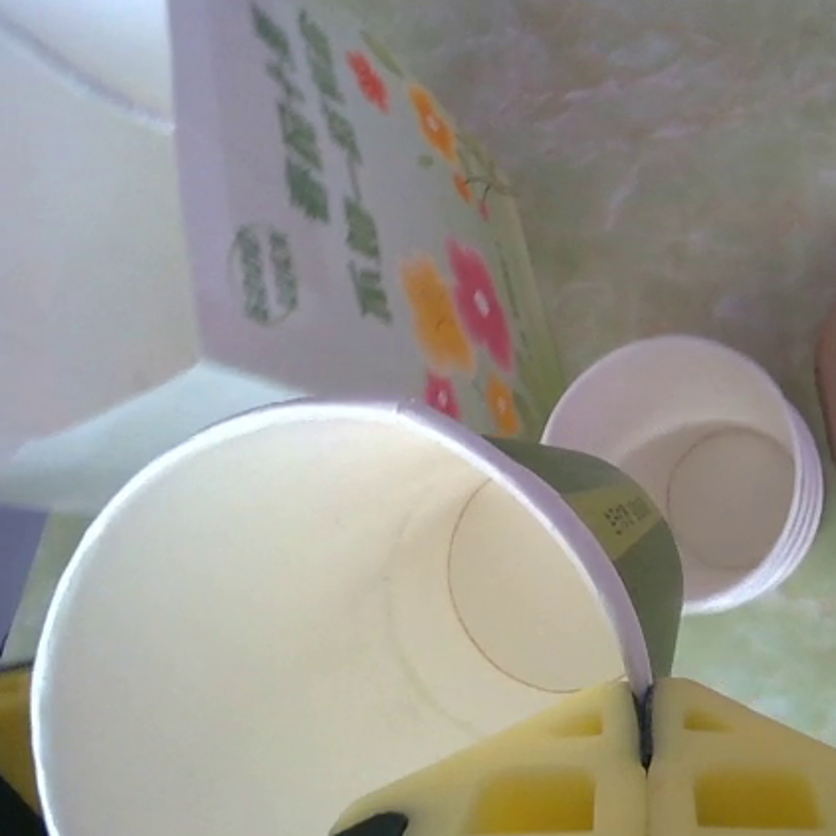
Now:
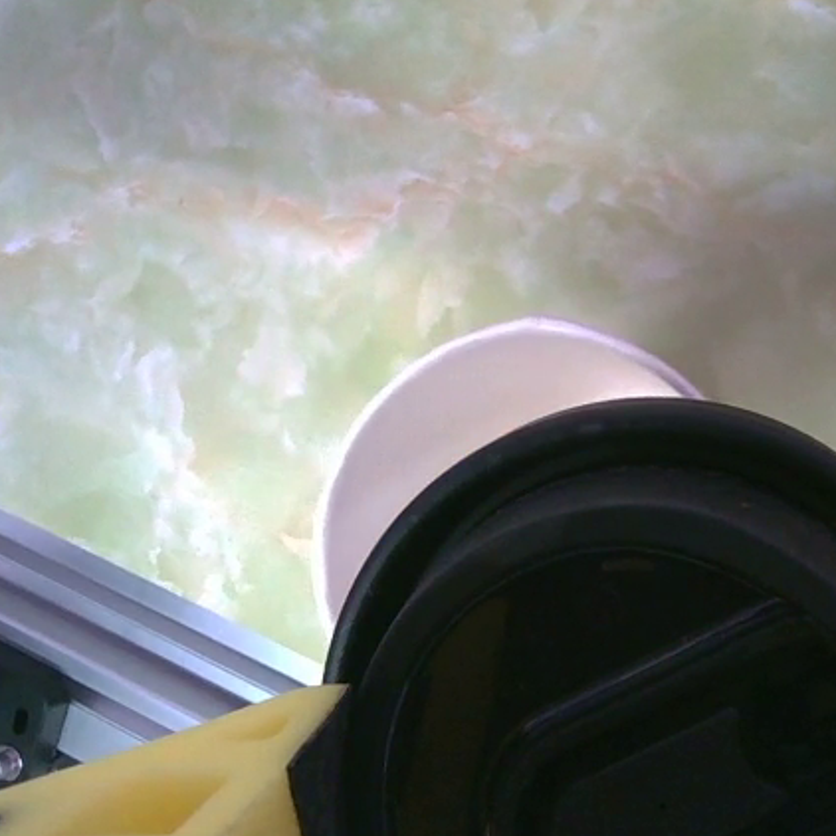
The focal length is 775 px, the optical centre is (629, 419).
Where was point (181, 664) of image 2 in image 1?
out of view
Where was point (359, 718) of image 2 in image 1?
on the gripper
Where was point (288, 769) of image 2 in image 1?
on the gripper
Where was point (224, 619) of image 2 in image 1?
out of view
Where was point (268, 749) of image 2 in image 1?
on the gripper
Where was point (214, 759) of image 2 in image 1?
on the gripper
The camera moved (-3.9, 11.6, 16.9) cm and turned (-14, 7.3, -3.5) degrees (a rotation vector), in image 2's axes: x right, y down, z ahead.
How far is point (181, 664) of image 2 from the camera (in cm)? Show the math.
Match in image 1: out of view, so can't triangulate
Estimated depth ~ 28.9 cm
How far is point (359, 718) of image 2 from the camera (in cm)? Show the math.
Match in image 1: it moves with the camera, so can't triangulate
Estimated depth ~ 8.7 cm
